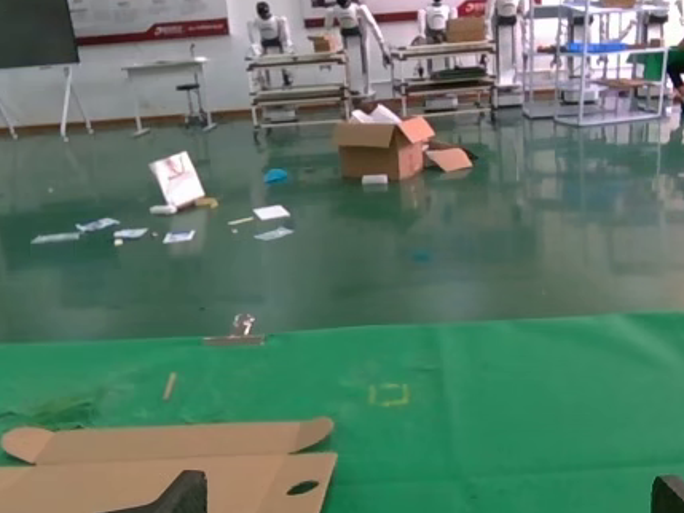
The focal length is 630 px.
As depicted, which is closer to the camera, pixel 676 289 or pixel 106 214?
pixel 676 289

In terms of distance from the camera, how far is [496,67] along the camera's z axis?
256.80 inches

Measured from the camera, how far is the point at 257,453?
569mm

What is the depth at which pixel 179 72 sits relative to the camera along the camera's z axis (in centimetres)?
688.7

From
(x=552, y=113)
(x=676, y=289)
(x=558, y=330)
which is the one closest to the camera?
(x=558, y=330)

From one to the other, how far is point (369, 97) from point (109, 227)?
337.9 centimetres

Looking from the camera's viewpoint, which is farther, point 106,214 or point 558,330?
point 106,214

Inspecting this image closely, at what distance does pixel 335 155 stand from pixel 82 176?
2.142m

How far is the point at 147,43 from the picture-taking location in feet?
22.192

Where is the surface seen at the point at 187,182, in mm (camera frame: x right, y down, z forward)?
(-993, -484, 4112)

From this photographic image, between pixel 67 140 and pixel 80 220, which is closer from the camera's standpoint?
pixel 80 220

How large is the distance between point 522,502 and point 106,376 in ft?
1.562

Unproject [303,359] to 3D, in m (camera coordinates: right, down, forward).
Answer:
(-0.042, 0.116, 0.724)

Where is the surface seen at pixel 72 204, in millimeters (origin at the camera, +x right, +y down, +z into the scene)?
(-1924, -377, 4617)

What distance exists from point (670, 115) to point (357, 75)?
11.140 feet

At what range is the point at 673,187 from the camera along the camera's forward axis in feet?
13.308

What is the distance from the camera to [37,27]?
6.369 metres

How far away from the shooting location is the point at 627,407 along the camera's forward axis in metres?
0.570

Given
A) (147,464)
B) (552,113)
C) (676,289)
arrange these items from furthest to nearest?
(552,113) > (676,289) > (147,464)

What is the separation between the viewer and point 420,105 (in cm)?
683.7

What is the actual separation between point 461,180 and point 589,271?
5.715ft

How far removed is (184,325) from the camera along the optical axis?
2714mm

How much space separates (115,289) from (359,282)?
1.188 metres
